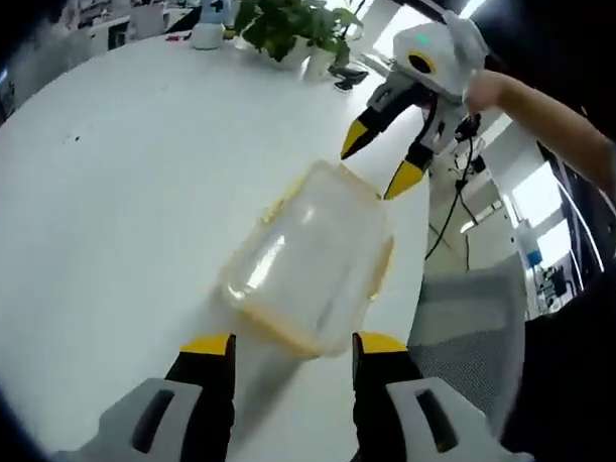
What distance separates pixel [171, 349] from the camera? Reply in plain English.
The distance between the lens and pixel [171, 349] is 13.7 cm.
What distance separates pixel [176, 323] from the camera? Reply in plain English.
The distance between the lens and pixel [176, 323] is 15.0 cm.
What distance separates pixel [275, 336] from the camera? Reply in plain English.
The distance between the lens and pixel [275, 336] is 18.4 cm.
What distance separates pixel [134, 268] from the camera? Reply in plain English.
The distance between the lens and pixel [134, 268] is 15.1 cm.
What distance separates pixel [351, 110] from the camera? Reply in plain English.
The distance between the lens and pixel [351, 110] is 50.9 cm.
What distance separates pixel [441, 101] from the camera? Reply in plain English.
The distance between the lens and pixel [441, 101] is 15.3 cm.
